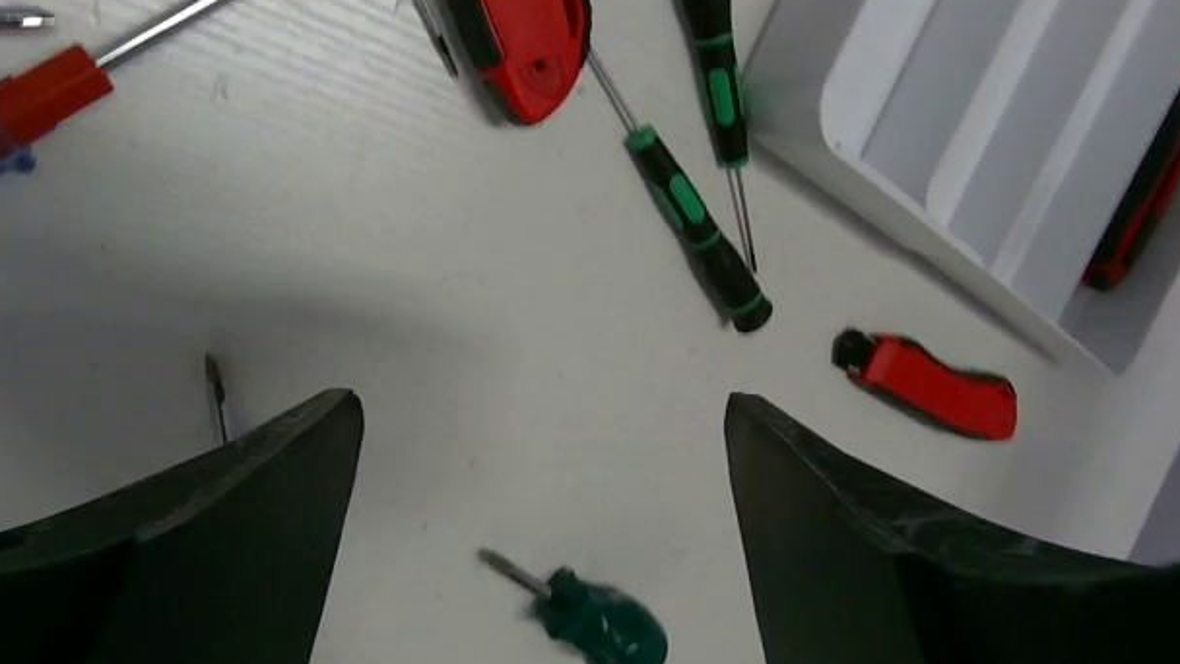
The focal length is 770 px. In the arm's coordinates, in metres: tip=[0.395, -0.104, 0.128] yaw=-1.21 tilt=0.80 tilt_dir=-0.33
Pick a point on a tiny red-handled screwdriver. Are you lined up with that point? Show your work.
Tiny red-handled screwdriver: pixel (39, 94)
Going straight down, the gripper lands at: (359, 289)
Offset right in the image ≈ -0.075 m
Offset up in the image ≈ 0.060 m
Image right, in the arm's axes = (cos(yaw), sin(yaw)) = (cos(-1.21), sin(-1.21)) = (0.353, -0.936)
Image up, in the arm's axes = (-sin(yaw), cos(yaw)) = (0.936, 0.353)
Move = offset right × image right + offset up × image up = -0.075 × (0.353, -0.936) + 0.060 × (0.936, 0.353) = (0.030, 0.091) m
Goal = tip + move = (0.395, -0.104) + (0.030, 0.091) = (0.425, -0.013) m
Length of the move = √(0.030² + 0.091²) = 0.096 m
Lined up (within 0.02 m)? 0.096 ≥ 0.02, so no
